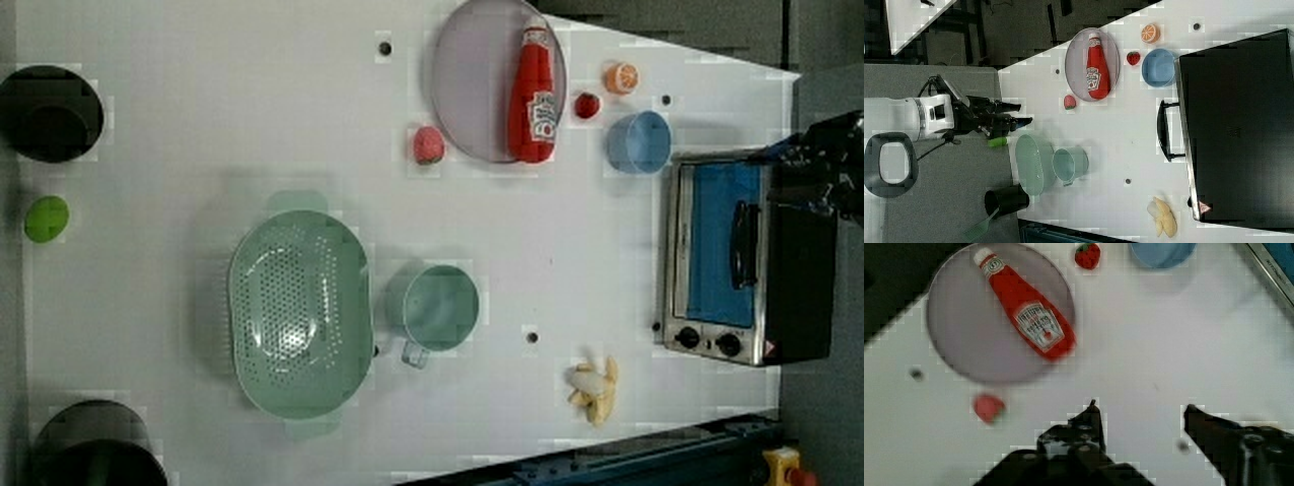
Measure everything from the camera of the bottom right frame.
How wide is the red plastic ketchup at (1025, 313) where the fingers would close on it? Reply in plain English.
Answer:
About 6.4 centimeters.
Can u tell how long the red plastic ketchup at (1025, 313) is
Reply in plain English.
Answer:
21.2 centimeters end to end.
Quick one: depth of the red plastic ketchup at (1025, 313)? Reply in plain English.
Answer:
Close to 49.5 centimeters.
